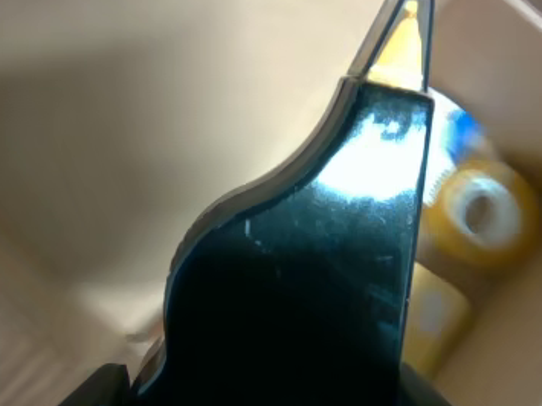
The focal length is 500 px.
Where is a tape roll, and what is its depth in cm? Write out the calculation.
Pixel: (481, 215)
Endpoints: (441, 186), (532, 245)
Apparent span = sqrt((532 - 441)^2 + (245 - 186)^2) = 108 px
True span: about 5.9 cm
Distance = focal length * true span / apparent span = 500 * 5.9 / 108 = 27.3 cm
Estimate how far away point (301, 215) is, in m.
0.073
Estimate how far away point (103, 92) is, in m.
0.281
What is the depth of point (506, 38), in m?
0.198
